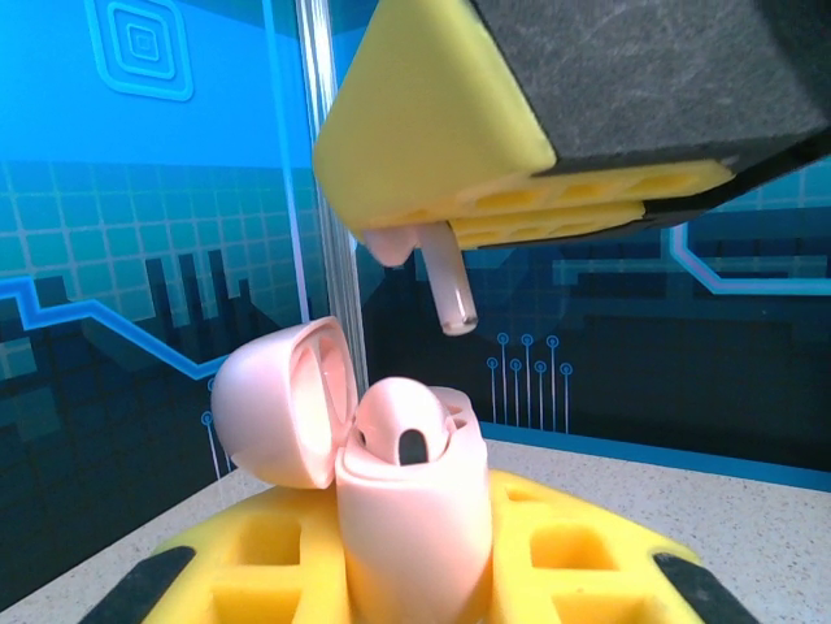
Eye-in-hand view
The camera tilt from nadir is 79°.
